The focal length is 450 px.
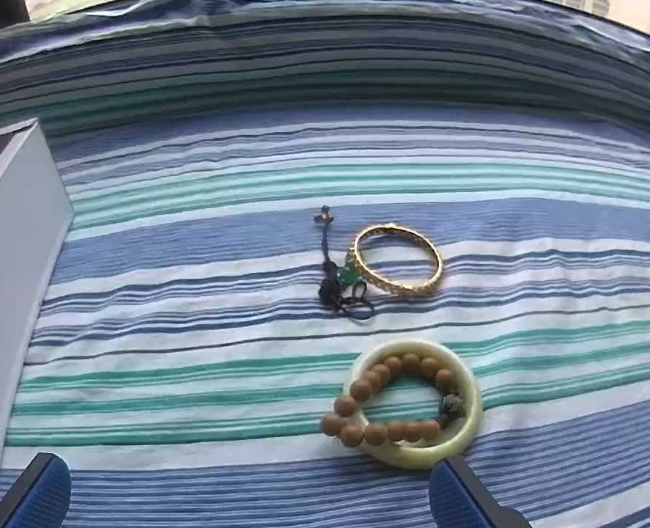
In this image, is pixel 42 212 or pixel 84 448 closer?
pixel 84 448

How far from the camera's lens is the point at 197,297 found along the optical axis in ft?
0.938

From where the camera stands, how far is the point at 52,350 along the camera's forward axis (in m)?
0.251

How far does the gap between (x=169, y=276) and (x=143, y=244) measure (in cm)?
4.5

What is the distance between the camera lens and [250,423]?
0.733ft

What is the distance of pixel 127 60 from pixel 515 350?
1.555 feet

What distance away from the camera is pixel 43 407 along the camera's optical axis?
0.220 m

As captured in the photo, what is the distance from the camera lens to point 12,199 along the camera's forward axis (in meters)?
0.249

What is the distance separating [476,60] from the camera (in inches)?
19.94

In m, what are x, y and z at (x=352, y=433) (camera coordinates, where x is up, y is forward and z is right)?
(-0.078, 0.202, 0.014)

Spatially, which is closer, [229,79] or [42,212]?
[42,212]

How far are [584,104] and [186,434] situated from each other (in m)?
0.640

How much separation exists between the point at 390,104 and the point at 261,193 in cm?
22.9

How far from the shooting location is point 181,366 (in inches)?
9.76

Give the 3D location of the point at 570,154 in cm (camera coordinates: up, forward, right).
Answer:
(13.2, 45.5, 28.4)

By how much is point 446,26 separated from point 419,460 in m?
0.481

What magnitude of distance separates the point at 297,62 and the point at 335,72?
0.046 metres

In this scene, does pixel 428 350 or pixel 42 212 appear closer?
pixel 428 350

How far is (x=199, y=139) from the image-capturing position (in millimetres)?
444

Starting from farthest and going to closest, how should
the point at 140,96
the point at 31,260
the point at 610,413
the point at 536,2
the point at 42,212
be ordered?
the point at 536,2 > the point at 140,96 > the point at 42,212 > the point at 31,260 > the point at 610,413

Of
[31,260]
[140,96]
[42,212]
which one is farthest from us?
[140,96]

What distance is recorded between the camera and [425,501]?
195mm

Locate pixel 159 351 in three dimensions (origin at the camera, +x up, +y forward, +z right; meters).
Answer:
(-0.052, 0.254, -0.099)
